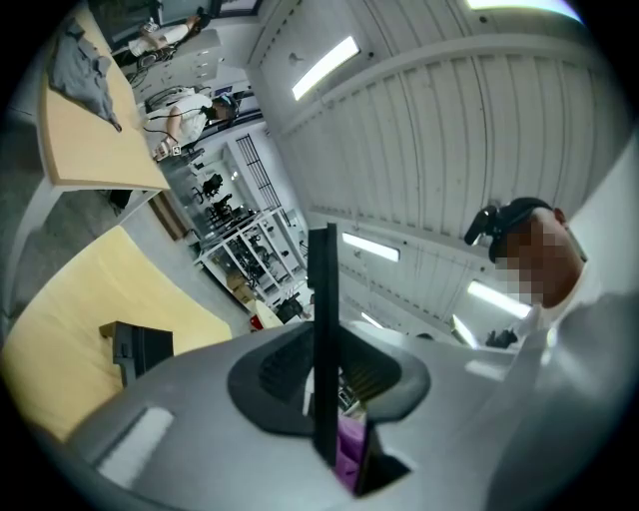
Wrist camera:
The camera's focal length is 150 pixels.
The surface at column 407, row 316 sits 2.99 meters from the camera.
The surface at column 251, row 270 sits 2.88 meters from the camera.
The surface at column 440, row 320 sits 2.27 meters from the camera.
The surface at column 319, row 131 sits 2.05 meters from the camera.
